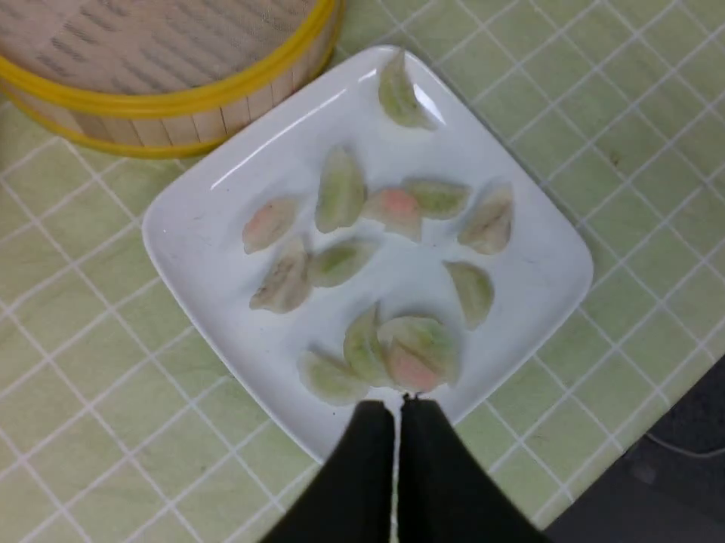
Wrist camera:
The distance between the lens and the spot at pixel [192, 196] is 447 mm.
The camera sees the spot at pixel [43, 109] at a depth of 426 mm.
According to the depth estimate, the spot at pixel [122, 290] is 444 mm from the camera.
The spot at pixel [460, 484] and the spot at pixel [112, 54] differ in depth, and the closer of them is the spot at pixel [460, 484].
